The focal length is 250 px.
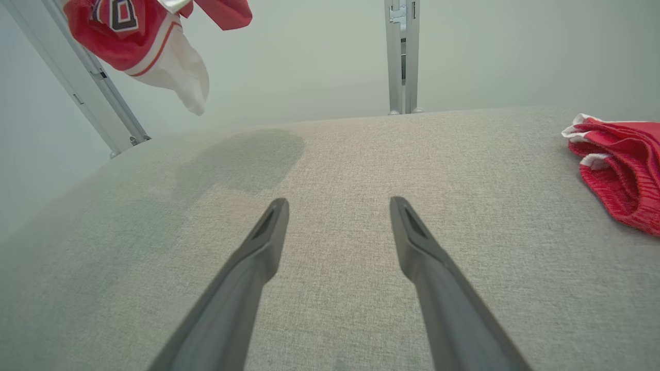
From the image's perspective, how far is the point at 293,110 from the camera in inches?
32.34

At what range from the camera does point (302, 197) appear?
29.8 centimetres

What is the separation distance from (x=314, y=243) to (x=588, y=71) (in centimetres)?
79.0

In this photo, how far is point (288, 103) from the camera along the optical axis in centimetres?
80.9

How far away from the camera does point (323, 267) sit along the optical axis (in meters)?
0.224

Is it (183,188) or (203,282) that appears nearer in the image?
(203,282)

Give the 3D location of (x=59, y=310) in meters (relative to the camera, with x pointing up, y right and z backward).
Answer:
(-0.133, -0.286, -0.252)

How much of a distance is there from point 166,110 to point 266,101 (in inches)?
16.20

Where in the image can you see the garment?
(149, 35)

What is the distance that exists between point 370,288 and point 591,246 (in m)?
0.180

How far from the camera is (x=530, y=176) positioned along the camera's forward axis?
261 millimetres

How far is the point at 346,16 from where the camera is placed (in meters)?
0.630

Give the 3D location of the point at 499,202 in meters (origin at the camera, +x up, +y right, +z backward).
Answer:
(-0.017, 0.164, -0.243)

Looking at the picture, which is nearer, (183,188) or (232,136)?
(183,188)

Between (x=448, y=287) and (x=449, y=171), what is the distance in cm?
24.9

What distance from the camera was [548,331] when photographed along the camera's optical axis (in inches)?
6.33

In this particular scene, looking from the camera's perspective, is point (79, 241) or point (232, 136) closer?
point (79, 241)

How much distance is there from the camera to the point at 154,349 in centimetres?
20.5
